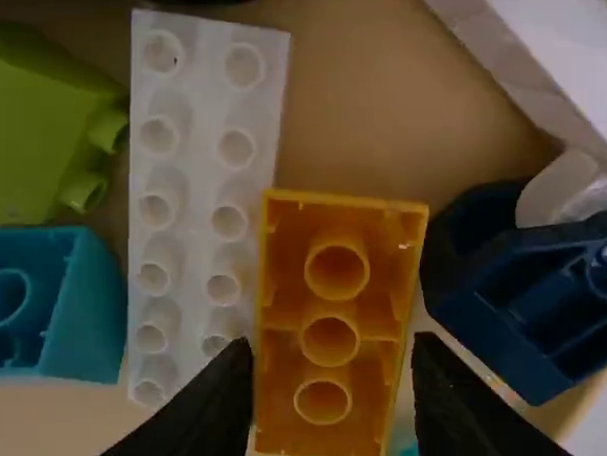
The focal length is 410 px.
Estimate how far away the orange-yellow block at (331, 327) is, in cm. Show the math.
Actual size ≈ 3.1 cm
Endpoints: (256, 320), (406, 334)
Size in pixels = √((406 - 256)² + (334 - 320)²) = 151 px
Distance = focal length · actual size / size in pixels = 410 · 3.1 / 151 = 8.4 cm
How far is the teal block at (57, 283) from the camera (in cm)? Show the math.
Actual size ≈ 3.3 cm
Endpoints: (57, 227), (57, 379)
Size in pixels = 379 - 227 = 152 px
Distance = focal length · actual size / size in pixels = 410 · 3.3 / 152 = 8.9 cm
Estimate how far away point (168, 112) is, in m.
0.088
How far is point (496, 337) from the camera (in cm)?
7.6
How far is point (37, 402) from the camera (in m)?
0.126
